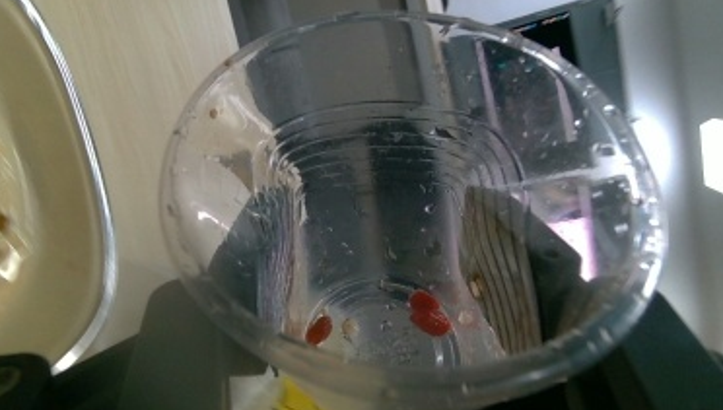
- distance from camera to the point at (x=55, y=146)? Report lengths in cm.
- 14.6 centimeters
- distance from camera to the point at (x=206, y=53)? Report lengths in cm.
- 42.1 centimeters
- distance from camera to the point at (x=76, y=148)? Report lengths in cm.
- 14.6 centimeters
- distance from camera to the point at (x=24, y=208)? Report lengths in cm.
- 14.5 centimeters
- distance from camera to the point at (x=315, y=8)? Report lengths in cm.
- 160.0 centimeters
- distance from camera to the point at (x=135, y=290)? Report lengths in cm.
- 30.3 centimeters
